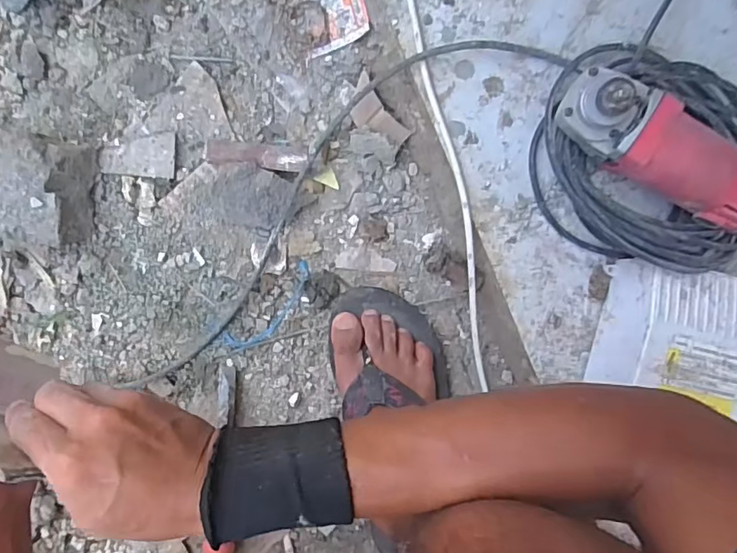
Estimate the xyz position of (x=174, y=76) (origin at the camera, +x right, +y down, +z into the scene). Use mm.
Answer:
(-193, -197, 514)

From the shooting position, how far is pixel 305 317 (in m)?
0.551

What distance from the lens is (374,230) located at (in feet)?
1.849

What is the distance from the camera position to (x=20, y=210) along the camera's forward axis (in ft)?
1.492

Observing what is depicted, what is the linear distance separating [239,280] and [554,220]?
0.320m

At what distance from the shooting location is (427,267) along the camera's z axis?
0.567 meters

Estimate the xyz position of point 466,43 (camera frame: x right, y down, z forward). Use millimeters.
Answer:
(85, -211, 510)

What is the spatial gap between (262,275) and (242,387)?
119mm

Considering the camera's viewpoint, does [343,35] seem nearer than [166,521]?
No

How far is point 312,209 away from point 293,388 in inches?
7.44

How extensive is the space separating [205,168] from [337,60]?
0.567 ft

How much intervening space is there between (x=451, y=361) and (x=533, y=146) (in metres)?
0.229

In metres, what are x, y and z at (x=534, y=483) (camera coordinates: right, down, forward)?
(0.080, 0.102, 0.266)

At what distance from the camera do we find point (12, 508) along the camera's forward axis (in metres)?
0.283

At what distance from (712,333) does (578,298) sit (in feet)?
0.368

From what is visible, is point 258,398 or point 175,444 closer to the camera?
point 175,444

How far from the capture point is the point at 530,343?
1.823 feet

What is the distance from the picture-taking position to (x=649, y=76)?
1.782ft

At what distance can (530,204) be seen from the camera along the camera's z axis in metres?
0.543

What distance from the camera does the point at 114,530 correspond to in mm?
262
